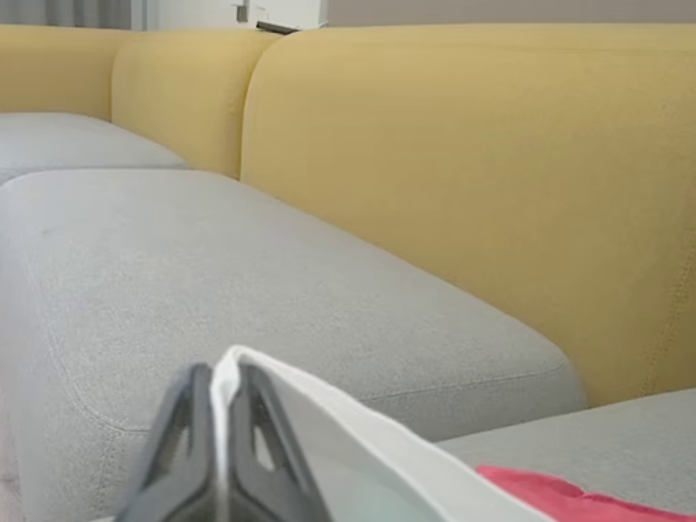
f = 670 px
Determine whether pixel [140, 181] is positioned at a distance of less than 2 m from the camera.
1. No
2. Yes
2
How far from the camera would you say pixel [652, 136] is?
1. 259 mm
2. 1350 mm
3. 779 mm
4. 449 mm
3
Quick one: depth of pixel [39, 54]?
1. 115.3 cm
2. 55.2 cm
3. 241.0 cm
3
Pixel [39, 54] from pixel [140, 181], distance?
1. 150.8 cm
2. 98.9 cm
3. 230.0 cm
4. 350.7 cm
1
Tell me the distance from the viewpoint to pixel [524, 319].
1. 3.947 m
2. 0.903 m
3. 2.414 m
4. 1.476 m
2
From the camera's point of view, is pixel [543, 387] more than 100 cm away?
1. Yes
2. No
2
